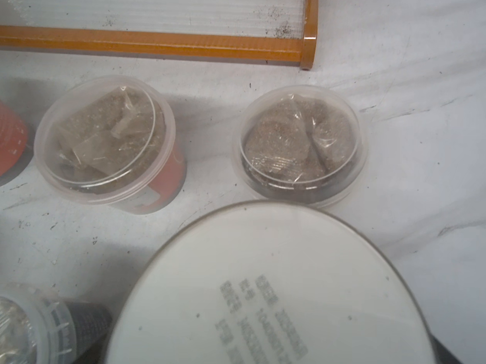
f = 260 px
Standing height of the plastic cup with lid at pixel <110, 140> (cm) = 6
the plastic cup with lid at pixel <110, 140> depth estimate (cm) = 15
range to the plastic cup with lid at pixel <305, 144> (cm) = 15
